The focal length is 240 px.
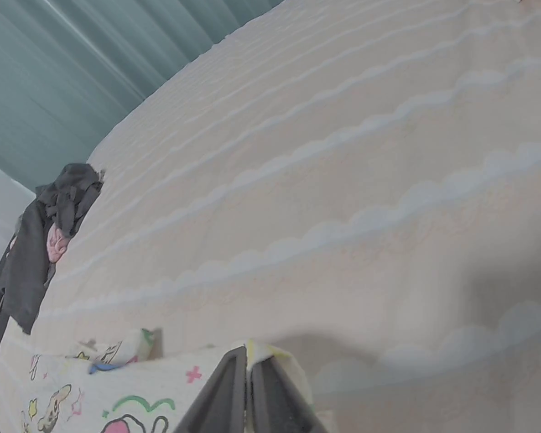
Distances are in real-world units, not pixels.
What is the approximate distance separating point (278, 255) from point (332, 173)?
0.222 feet

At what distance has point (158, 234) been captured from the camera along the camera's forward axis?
232 millimetres

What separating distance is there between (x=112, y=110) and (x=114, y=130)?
16.36 inches

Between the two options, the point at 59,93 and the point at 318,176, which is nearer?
the point at 318,176

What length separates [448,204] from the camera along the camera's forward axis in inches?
4.38

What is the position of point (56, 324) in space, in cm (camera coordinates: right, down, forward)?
(-33.6, 17.2, 26.1)

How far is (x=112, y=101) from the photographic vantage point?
1280mm

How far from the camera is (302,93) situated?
0.244 metres

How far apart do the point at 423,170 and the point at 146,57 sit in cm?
159.0

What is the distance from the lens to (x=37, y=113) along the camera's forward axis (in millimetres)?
1165

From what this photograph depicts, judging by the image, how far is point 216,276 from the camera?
16.2 cm

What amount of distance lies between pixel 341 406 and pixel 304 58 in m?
0.374

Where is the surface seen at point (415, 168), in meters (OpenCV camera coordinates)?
(0.089, -0.029, 0.132)

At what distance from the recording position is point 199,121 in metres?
0.363

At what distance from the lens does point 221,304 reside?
14.8 cm

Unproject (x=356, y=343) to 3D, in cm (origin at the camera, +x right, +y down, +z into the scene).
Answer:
(4.1, 5.8, 9.9)

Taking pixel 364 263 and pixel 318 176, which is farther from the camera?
pixel 318 176

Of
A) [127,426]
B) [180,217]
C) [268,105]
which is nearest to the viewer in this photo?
[127,426]

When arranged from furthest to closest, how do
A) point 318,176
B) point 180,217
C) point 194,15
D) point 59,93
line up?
point 59,93 > point 194,15 > point 180,217 > point 318,176

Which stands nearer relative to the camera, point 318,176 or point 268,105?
point 318,176

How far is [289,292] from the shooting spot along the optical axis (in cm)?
13.0

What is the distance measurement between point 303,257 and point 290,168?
0.078 metres

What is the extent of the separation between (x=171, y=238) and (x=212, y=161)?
0.320ft
